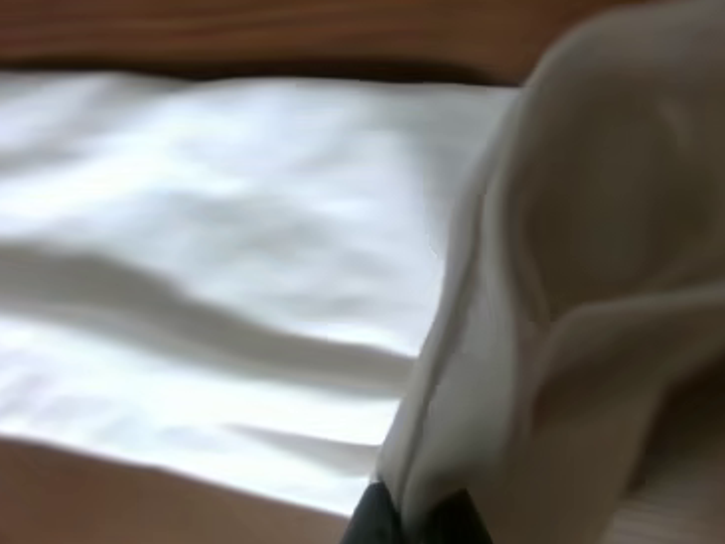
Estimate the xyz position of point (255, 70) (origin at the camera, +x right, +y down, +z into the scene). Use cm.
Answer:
(-3.5, -6.7, 22.2)

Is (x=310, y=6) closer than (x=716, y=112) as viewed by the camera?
No

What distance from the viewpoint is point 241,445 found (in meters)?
0.274

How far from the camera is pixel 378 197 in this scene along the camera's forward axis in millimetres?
212

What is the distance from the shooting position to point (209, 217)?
24.8cm

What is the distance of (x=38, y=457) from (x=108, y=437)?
0.061 metres

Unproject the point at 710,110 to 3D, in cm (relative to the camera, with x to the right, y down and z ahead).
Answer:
(8.8, -4.1, 15.7)

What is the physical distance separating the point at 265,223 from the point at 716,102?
0.490ft

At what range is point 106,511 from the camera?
1.090ft

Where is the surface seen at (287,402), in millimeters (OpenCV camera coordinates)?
(-29, 51, 256)

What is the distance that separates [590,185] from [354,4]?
0.297 ft

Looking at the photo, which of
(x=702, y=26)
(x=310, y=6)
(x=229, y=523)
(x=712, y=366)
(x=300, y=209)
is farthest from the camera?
(x=229, y=523)

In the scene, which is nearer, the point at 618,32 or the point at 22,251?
the point at 618,32

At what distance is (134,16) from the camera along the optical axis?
239mm

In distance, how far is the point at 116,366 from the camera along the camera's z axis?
0.971 ft

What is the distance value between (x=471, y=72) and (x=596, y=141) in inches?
1.72

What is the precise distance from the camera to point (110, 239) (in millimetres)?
276

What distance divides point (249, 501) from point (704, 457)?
18.6 centimetres

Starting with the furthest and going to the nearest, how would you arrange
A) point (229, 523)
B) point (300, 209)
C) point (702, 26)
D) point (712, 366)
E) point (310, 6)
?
point (229, 523) → point (300, 209) → point (310, 6) → point (712, 366) → point (702, 26)

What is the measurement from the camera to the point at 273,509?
0.908 ft

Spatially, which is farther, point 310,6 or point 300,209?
point 300,209

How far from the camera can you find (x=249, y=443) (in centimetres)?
27.1

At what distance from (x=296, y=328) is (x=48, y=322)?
0.441 ft
